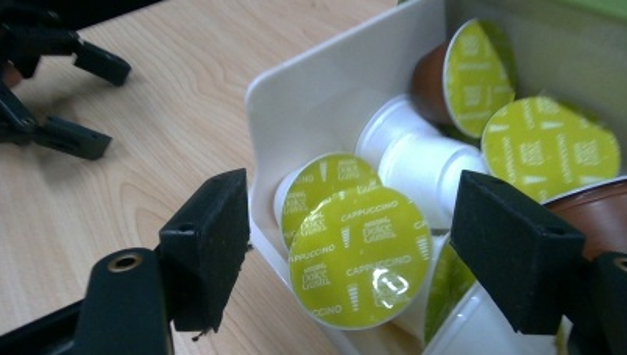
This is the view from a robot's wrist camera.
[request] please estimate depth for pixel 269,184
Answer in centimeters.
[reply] 15.4 centimeters.
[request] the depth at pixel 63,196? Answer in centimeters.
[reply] 23.7 centimeters.
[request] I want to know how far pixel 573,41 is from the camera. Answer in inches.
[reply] 5.5 inches.
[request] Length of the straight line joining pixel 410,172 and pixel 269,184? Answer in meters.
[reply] 0.063 meters.
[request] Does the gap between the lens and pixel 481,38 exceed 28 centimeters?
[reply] No.
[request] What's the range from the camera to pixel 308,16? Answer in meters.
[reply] 0.387 meters.
